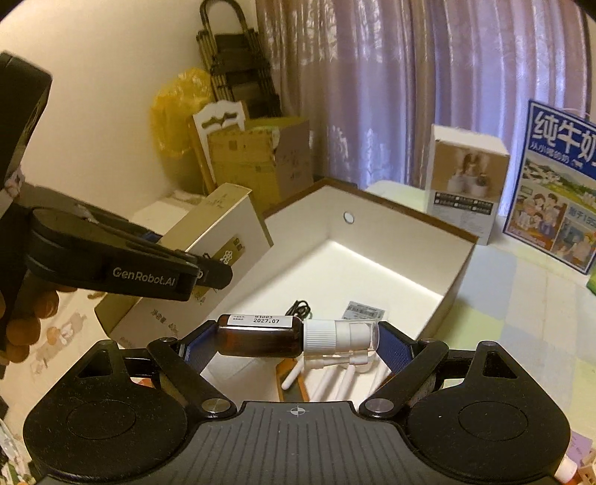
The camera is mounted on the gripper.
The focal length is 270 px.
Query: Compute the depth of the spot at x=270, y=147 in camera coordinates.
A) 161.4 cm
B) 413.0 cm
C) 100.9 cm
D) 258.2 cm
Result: C) 100.9 cm
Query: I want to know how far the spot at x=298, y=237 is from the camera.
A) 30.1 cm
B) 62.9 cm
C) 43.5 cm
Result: C) 43.5 cm
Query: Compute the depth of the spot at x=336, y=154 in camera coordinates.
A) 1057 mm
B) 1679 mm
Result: B) 1679 mm
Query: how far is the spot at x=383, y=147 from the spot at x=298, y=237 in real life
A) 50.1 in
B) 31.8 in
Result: A) 50.1 in
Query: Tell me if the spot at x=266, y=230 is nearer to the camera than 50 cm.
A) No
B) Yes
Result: B) Yes
